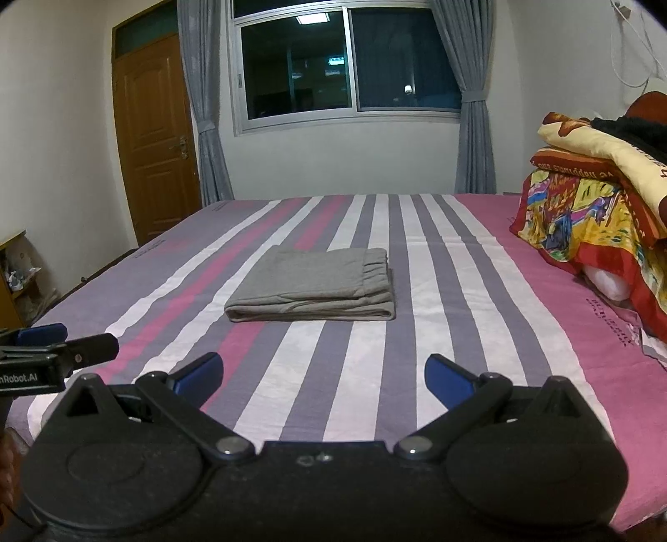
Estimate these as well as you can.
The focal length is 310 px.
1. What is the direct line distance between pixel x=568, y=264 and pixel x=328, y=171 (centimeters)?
The distance is about 168.5 centimeters.
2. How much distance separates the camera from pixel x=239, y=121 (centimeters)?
Somewhere near 192.9 centimeters.
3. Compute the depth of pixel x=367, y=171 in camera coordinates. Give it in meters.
Roughly 1.984 meters from the viewpoint.
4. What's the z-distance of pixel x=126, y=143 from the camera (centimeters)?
198.1 centimeters from the camera.
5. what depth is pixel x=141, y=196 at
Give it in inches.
Roughly 86.1 inches from the viewpoint.
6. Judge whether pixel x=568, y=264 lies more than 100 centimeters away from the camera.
No
